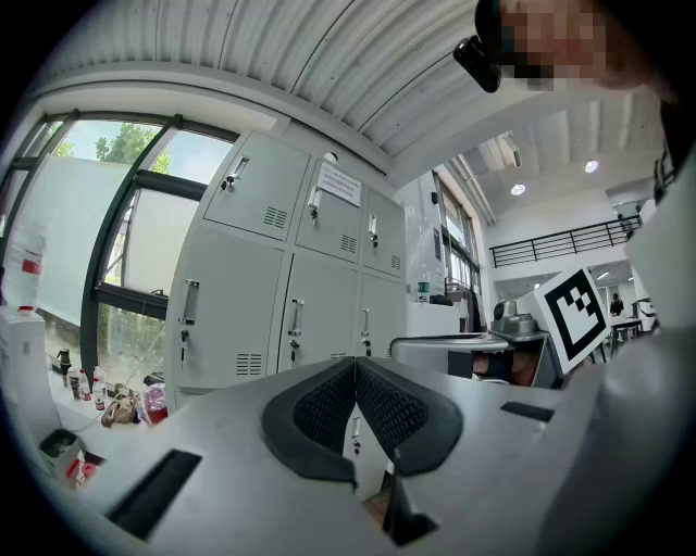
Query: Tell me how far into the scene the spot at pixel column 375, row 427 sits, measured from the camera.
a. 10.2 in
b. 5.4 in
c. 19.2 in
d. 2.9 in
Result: d
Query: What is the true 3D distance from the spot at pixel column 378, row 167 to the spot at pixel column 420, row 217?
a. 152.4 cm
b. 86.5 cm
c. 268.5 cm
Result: b
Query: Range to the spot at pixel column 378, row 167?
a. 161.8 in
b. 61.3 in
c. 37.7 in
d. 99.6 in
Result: b
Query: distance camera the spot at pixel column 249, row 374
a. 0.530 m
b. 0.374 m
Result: b
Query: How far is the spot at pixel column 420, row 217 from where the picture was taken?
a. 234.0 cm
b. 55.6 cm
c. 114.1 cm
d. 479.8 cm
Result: c
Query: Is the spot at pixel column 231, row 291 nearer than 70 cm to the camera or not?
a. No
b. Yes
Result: b
